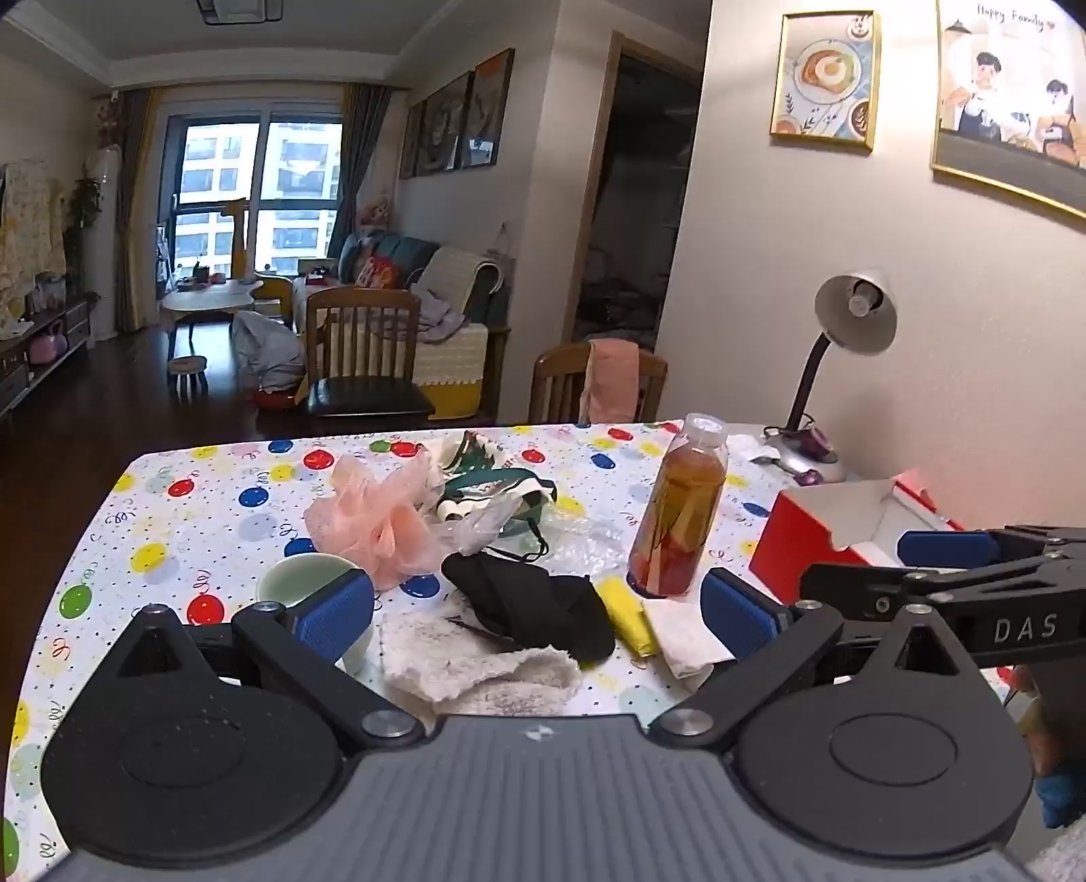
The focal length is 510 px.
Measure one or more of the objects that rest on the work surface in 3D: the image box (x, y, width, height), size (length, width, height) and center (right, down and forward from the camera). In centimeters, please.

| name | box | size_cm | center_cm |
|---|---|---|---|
| yellow packet | [595, 575, 65, 83] | [8.4, 2.9, 2.5] | [7.1, 15.6, 42.0] |

